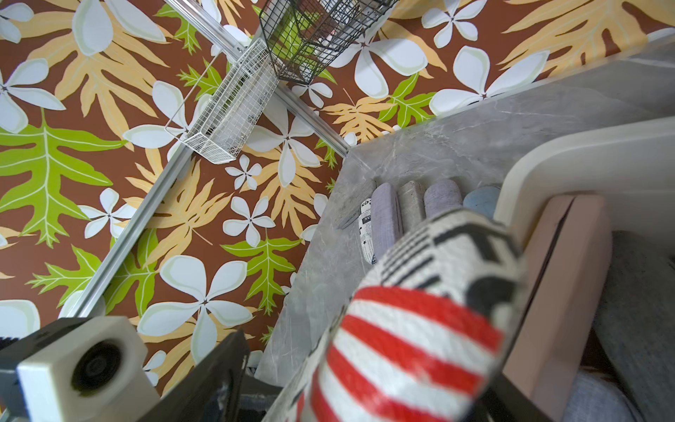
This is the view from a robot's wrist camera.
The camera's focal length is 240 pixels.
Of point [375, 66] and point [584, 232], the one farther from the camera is point [375, 66].
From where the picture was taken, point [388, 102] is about 0.624 m away.
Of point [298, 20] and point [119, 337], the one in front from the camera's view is point [119, 337].
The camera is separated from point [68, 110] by 0.478 m.
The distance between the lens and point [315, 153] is 0.830 m.
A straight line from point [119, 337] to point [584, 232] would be 0.289 m long.
